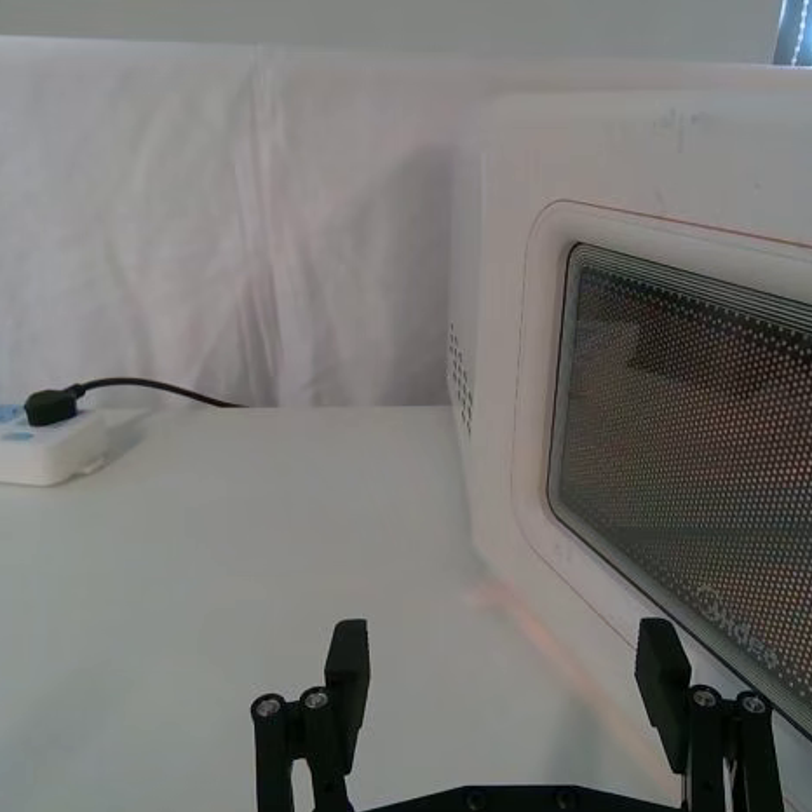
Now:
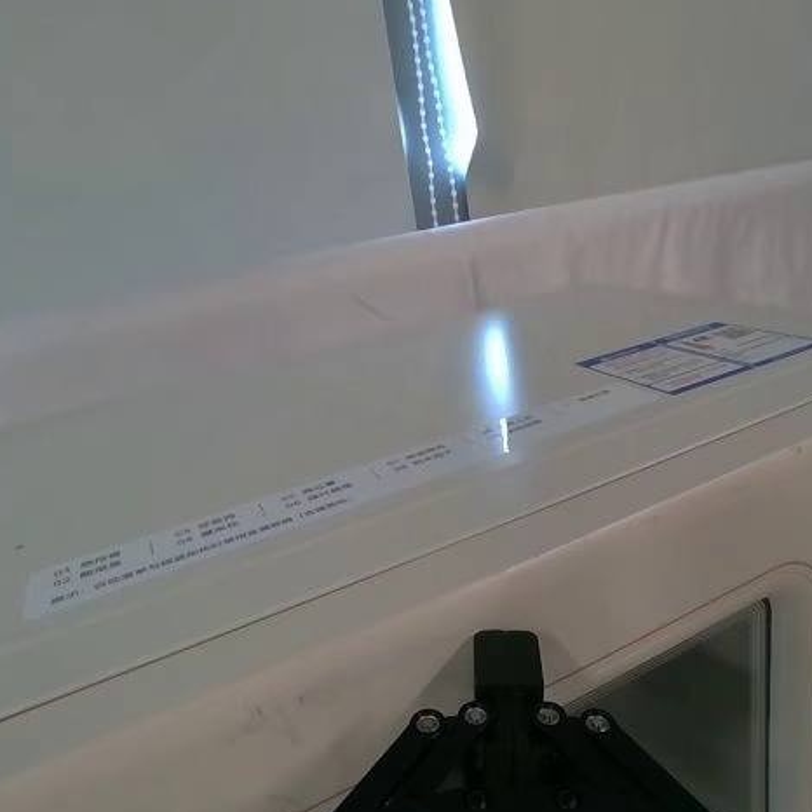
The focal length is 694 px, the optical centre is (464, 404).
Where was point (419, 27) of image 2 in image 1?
out of view
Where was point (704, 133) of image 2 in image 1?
out of view
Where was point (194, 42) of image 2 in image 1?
out of view
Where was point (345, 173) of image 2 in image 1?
[724, 32]
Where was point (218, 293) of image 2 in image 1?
[637, 70]
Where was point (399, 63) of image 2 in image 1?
out of view
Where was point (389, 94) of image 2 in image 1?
out of view
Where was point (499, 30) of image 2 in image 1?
out of view
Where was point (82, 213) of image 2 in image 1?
[522, 21]
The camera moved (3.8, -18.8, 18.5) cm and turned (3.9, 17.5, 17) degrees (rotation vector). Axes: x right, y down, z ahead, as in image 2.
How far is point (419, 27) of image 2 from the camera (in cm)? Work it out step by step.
In image 1: out of view, so can't triangulate
Depth ≈ 71.0 cm
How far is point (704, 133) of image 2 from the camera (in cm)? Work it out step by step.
In image 1: out of view, so can't triangulate
Depth ≈ 93.0 cm
